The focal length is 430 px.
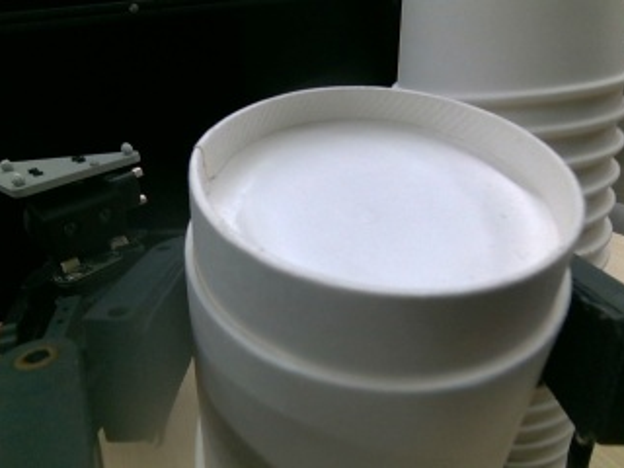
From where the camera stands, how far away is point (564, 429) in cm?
19.4

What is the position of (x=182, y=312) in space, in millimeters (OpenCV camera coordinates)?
(-25, 15, 80)

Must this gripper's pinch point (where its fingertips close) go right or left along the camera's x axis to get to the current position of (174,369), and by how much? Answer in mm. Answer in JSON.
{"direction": "left", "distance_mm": 35}

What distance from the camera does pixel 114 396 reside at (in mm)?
70

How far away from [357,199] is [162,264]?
0.040 metres

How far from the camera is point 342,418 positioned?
2.36 inches

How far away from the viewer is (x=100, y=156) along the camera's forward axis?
0.746 ft

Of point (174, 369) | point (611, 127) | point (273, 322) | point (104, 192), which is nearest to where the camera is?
point (273, 322)

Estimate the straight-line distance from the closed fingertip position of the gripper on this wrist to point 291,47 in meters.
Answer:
1.223

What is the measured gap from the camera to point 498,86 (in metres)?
0.145

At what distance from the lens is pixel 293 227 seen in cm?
7.3

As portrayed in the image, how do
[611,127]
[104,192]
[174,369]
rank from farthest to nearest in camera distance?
1. [104,192]
2. [611,127]
3. [174,369]

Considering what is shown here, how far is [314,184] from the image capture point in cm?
8.1

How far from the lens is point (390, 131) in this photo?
0.094 m

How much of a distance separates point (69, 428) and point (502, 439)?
0.065m

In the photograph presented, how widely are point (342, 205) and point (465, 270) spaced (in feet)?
0.079

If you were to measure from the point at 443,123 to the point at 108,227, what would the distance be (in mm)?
203

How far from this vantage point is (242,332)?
62 millimetres

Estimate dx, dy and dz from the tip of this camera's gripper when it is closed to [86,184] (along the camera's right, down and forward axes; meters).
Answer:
(-0.130, -0.033, 0.114)

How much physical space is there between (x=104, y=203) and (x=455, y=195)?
0.668ft

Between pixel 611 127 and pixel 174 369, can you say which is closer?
pixel 174 369

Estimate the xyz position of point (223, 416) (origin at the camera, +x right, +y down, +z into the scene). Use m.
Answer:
(-0.015, 0.031, 0.072)

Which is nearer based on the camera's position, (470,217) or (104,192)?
(470,217)

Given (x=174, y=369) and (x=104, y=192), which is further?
(x=104, y=192)

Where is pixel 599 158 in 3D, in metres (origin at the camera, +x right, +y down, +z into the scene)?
(0.100, -0.026, 0.146)

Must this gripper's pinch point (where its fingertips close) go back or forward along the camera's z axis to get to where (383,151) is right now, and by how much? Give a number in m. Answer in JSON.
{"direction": "back", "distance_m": 0.023}
